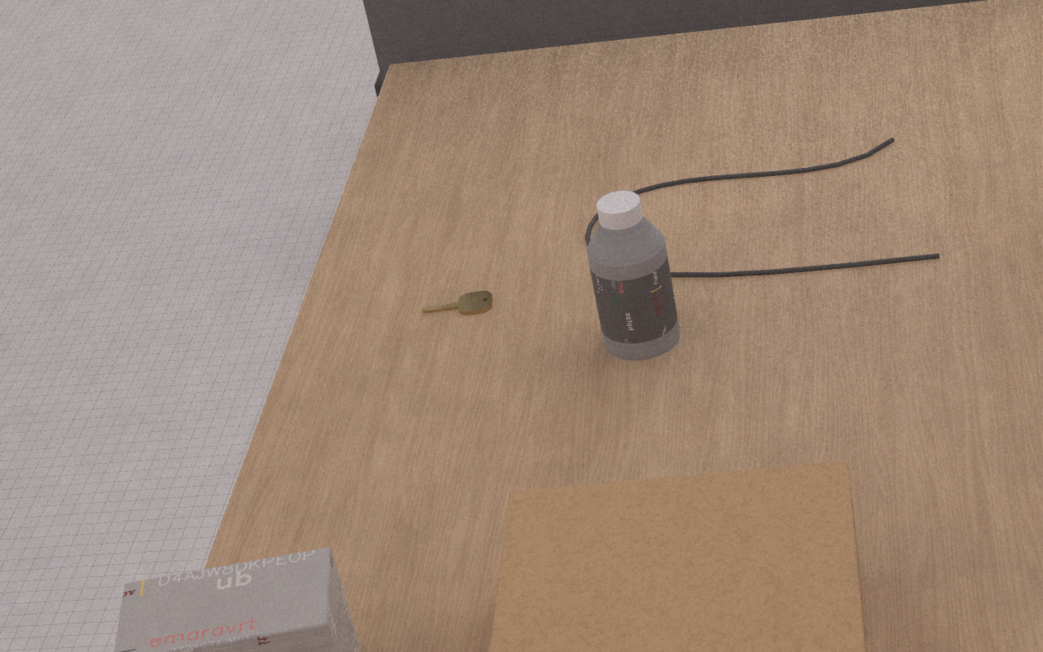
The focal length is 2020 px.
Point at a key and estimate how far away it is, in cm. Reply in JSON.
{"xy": [467, 304], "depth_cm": 152.1}
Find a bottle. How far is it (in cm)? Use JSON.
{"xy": [631, 280], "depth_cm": 138.9}
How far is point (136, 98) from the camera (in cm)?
377.9
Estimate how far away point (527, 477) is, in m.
1.339
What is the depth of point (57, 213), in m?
3.455
